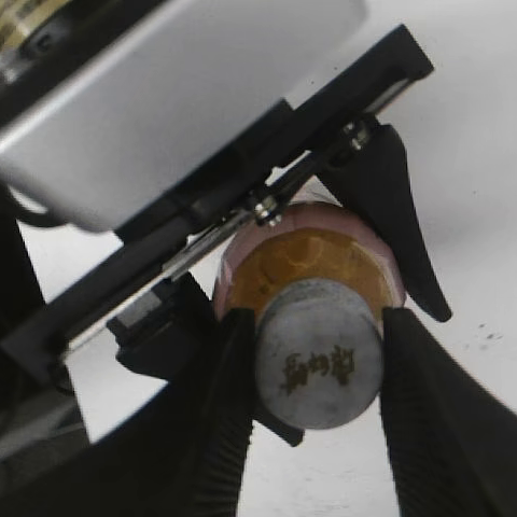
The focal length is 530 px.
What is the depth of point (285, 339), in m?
0.111
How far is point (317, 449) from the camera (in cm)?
34.2
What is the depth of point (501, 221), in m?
0.334
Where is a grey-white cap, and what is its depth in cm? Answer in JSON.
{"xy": [319, 347], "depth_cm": 11.1}
